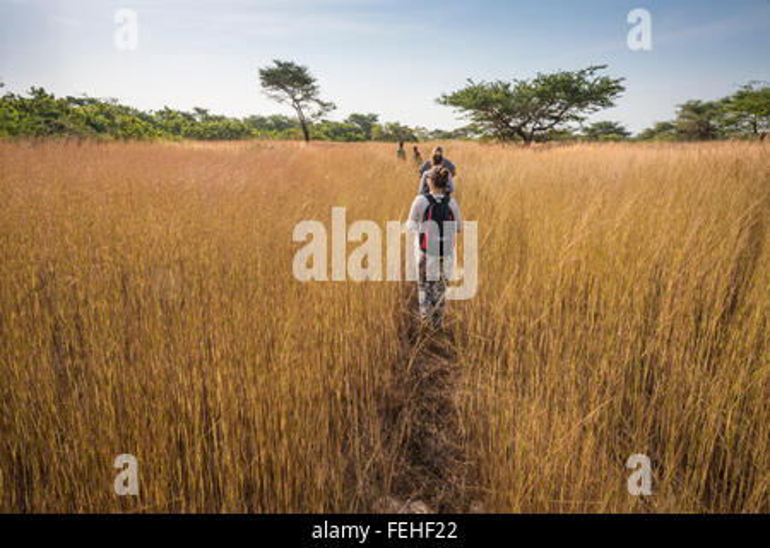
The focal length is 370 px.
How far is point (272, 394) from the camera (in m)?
2.577
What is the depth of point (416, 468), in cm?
280.2
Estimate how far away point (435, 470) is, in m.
2.812
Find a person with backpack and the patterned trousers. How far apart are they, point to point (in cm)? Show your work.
Person with backpack: at (435, 242), depth ≈ 422.4 cm
Patterned trousers: at (432, 288), depth ≈ 441.3 cm
Gap in the image plane ≈ 54.0 cm
Depth gap = 441.3 - 422.4 = 18.9 cm
Distance = √(gap in the image plane² + depth gap²) = √(54.0² + 18.9²) = 57.2 cm
